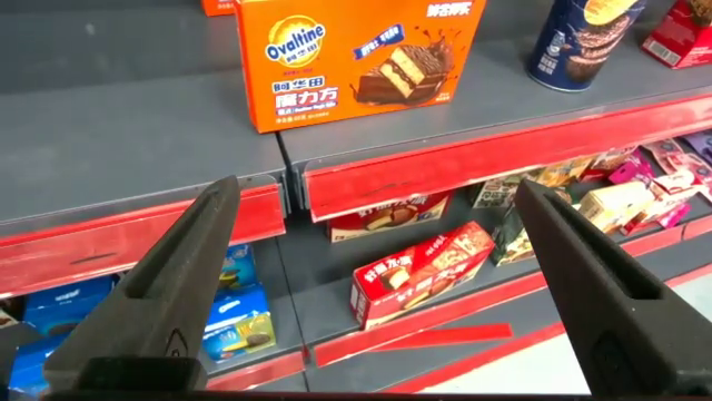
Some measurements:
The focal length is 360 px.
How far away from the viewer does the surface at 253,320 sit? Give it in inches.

about 17.0 inches

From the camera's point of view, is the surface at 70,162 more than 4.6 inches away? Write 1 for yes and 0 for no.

1

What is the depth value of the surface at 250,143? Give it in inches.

about 9.6 inches

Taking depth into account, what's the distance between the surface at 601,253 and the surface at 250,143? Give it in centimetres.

about 20.9 centimetres

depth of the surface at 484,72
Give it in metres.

about 0.315 metres

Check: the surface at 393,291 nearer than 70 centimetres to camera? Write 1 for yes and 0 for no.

1

